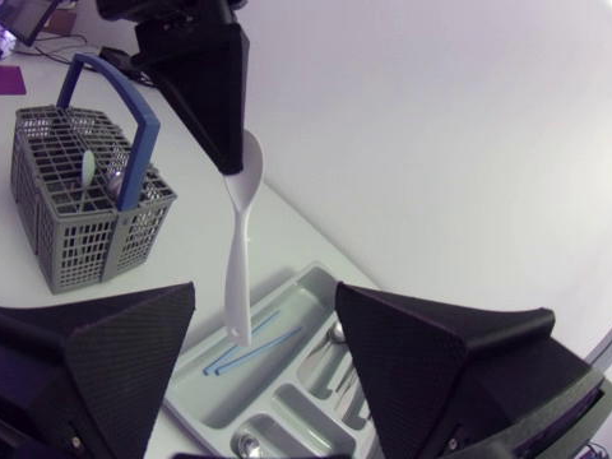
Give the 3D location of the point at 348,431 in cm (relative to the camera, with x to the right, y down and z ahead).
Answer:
(5.8, 23.5, 27.7)

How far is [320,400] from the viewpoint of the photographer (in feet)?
0.961

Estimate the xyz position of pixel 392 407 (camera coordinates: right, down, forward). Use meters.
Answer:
(0.026, 0.050, 0.069)

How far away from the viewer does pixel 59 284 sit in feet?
0.704

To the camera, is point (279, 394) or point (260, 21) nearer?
point (279, 394)

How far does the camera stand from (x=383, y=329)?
0.076m

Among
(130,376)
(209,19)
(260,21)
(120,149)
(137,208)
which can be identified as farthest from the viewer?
(260,21)

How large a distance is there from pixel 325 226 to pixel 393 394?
2.332ft

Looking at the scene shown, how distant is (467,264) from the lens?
2.122 feet

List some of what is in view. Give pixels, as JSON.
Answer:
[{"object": "white spoon", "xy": [236, 242]}]

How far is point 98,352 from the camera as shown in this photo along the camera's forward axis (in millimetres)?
45

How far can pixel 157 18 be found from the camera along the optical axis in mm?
83

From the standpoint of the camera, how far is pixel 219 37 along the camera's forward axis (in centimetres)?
9.1

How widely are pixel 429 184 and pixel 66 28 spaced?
7.727ft

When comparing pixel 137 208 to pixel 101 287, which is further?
pixel 101 287

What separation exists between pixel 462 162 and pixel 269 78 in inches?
22.25

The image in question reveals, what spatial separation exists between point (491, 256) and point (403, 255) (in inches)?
9.32

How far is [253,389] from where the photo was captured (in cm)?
29.9
